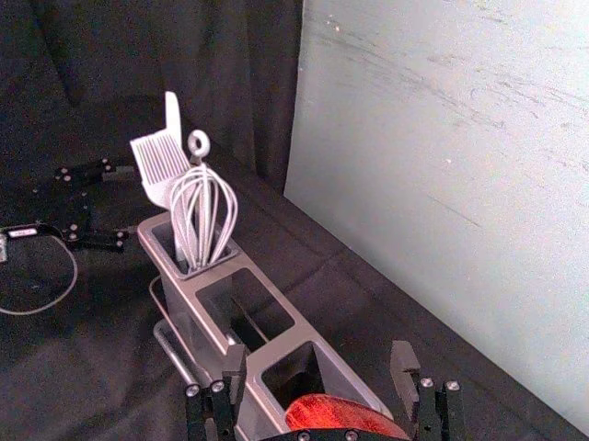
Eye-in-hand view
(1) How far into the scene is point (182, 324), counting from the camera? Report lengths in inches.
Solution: About 13.0 in from the camera.
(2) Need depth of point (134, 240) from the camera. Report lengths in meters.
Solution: Close to 0.492 m.
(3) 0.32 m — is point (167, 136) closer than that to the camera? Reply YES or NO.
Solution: YES
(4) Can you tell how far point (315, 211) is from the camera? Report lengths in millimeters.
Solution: It's about 1041 mm away.
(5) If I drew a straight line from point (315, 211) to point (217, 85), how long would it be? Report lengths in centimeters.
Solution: Just about 42.4 cm.
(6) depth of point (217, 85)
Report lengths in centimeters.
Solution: 84.3 cm or so.
